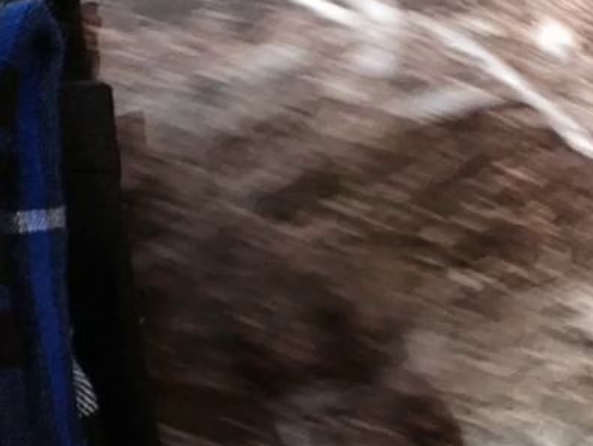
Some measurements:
### how far is it pixel (197,199) to pixel (217,50)
Answer in inches.
1.2

### Pixel (352,291) from pixel (494,366), distance? Answer in inches.
1.3

### Looking at this photo, what's the depth of pixel (217,50)? Answer in inches.
4.0

### Looking at this photo, what's the depth of pixel (494,366)? Answer in inches.
3.8

### Check: pixel (337,362) nearer than 8 inches to camera?
Yes.

### What is the direct line distance between pixel (312,311) and pixel (88,178)? Answer in inches.
1.9

